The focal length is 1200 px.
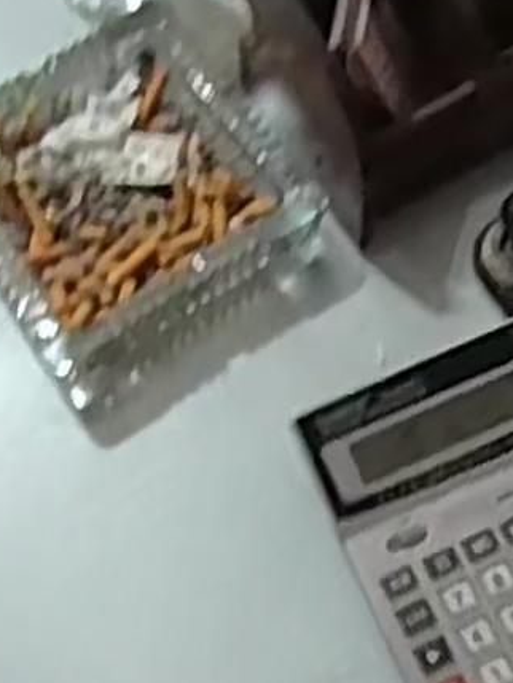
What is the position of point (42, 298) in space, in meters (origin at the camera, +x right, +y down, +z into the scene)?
(-0.119, -0.024, 0.668)

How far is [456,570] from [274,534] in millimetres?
108

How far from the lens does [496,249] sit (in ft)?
2.241

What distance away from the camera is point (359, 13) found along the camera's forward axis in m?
0.606

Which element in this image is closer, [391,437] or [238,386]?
[391,437]

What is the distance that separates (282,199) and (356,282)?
6.8cm

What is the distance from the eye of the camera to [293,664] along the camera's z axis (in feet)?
2.121

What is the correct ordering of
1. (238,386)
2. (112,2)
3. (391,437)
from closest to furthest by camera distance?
(391,437) < (238,386) < (112,2)

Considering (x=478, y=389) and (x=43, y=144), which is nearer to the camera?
(x=478, y=389)

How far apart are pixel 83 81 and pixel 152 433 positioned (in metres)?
0.214

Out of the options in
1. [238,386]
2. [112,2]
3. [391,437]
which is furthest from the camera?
[112,2]

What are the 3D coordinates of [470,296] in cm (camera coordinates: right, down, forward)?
(12.3, -2.6, 68.9)

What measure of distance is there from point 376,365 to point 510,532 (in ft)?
0.408

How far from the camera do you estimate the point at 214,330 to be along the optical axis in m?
0.694

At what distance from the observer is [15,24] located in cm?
77.3

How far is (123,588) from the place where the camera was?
2.156 ft

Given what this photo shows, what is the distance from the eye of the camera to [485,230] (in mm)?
693

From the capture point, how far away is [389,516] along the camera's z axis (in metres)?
0.614

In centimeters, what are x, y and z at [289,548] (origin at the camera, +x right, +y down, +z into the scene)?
(1.8, 11.3, 66.1)

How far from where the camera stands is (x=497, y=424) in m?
0.625

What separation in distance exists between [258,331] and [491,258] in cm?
13.9

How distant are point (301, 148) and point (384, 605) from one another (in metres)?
0.260
